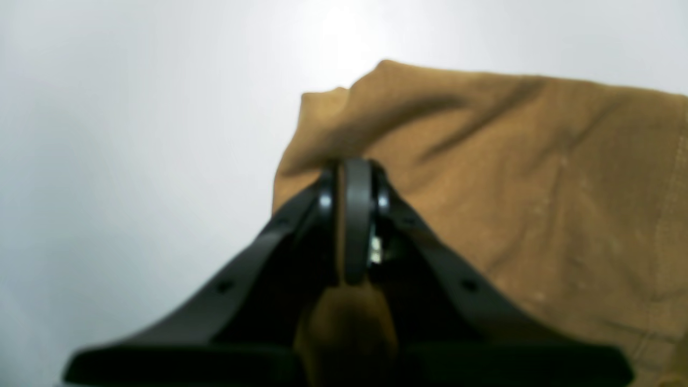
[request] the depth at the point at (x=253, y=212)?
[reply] 12.7cm
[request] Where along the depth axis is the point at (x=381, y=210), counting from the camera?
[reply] 9.6cm
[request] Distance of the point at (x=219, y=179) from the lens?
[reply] 12.5cm
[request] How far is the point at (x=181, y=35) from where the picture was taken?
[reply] 11.6cm
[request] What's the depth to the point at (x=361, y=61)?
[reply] 11.5cm
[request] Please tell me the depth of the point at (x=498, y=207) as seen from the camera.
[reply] 13.3cm
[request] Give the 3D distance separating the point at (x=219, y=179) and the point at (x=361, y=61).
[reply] 7.7cm
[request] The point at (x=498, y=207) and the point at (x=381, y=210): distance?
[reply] 6.8cm
